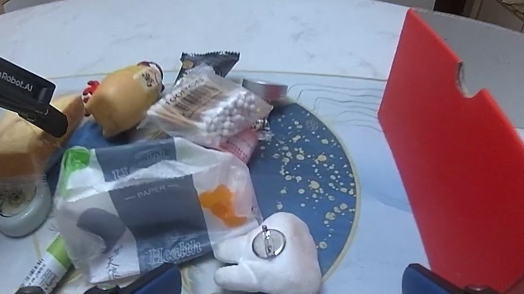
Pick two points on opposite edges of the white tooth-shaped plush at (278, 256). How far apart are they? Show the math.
Physical span ~ 5.6 cm
Endpoints: (217, 259), (317, 255)
Apparent span = sqrt((317 - 217)**2 + (259 - 255)**2) = 100 px
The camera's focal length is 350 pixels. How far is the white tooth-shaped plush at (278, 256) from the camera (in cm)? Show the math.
Distance = focal length * physical span / apparent span = 350 * 5.6 / 100 = 19.6 cm
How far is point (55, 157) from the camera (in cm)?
23.5
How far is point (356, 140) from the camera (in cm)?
29.5
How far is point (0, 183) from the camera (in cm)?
19.6
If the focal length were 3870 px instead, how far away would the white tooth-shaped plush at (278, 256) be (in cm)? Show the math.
Distance = focal length * physical span / apparent span = 3870 * 5.6 / 100 = 216.7 cm
